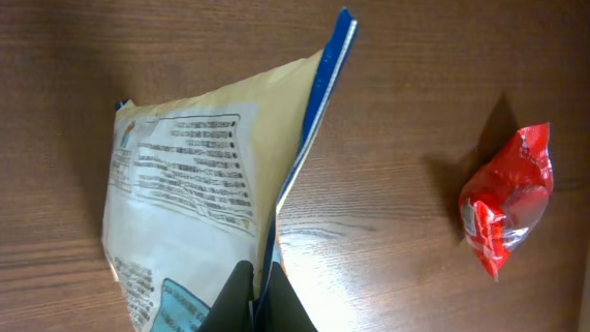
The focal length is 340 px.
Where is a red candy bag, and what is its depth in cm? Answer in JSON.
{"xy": [503, 198], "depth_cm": 34.2}
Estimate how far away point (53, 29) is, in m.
0.237
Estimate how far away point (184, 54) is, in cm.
26.7
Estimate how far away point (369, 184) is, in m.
0.340
